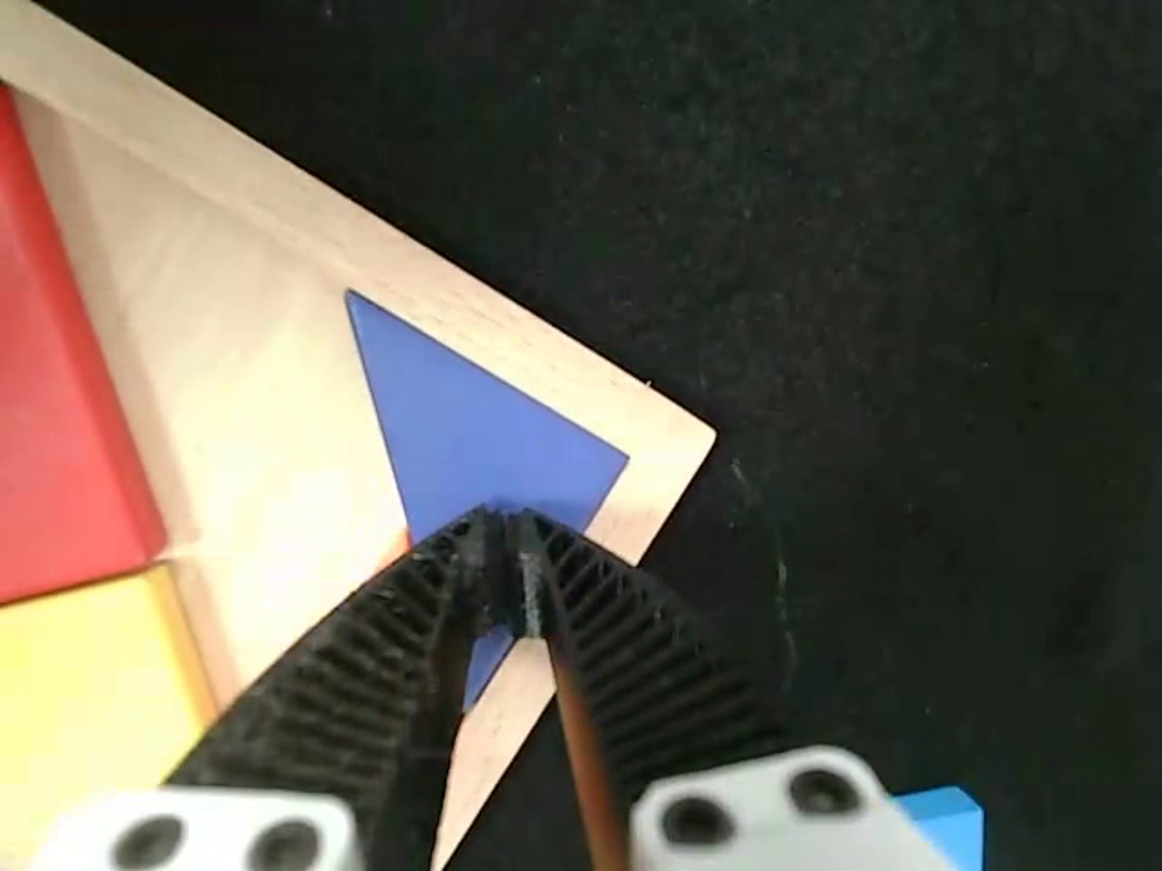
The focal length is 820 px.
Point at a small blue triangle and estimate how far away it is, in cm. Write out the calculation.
Position in the image: (469, 443)
Endpoints: (406, 514), (489, 374)
Size in pixels = sqrt((489 - 406)**2 + (514 - 374)**2) = 163 px
Actual size ~ 2.6 cm
Distance from the camera = focal length * actual size / size in pixels = 820 * 2.6 / 163 = 13.1 cm
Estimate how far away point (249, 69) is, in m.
0.120
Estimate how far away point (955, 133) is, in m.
0.133
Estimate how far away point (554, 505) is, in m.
0.134
